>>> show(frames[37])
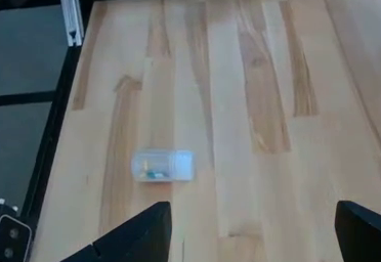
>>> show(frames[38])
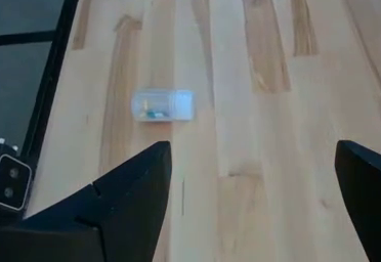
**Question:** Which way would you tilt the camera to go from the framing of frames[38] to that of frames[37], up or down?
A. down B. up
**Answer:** B. up

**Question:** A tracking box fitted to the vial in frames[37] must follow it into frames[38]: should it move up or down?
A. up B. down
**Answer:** A. up

